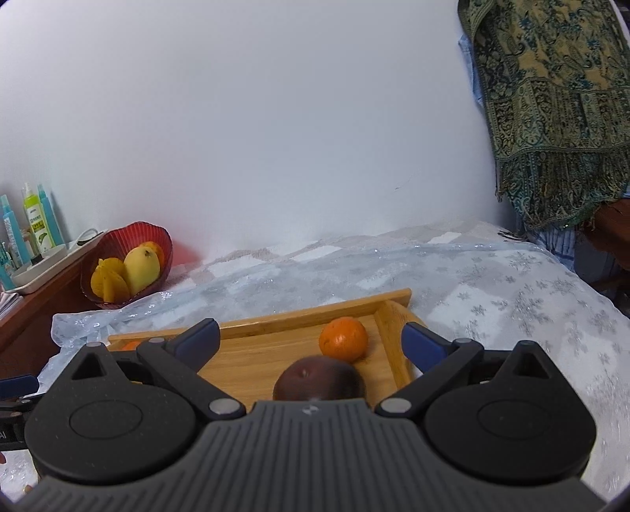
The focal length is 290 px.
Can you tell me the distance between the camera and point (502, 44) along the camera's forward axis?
1.290ft

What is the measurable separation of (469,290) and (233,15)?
0.650 meters

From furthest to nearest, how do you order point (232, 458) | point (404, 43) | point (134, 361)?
point (404, 43) → point (134, 361) → point (232, 458)

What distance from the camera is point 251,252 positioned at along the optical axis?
24.37 inches

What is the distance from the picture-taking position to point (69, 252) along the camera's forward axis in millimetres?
511

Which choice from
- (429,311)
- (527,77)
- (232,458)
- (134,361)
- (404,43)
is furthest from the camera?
(404,43)

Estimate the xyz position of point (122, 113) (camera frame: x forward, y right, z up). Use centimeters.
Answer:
(52.2, -44.2, 32.2)

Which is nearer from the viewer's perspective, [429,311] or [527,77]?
[429,311]

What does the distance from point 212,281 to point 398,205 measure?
1.320 feet

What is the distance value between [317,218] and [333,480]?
0.593 metres

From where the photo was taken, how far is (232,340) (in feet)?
0.994

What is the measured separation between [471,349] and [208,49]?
25.71 inches

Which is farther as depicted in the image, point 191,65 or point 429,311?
point 191,65

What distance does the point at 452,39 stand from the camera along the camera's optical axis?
44.3 cm

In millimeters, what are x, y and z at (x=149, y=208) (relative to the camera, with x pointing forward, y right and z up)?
(619, -388, 103)

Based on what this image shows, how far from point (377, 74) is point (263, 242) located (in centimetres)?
43.3

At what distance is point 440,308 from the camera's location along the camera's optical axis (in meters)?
0.297

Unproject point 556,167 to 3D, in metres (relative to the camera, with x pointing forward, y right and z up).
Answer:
(0.392, 0.461, 0.158)

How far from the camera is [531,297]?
0.269 meters

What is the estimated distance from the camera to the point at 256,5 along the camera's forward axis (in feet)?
1.417

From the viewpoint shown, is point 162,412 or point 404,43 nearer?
point 162,412

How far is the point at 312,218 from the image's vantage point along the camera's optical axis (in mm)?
620

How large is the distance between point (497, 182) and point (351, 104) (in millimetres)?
343
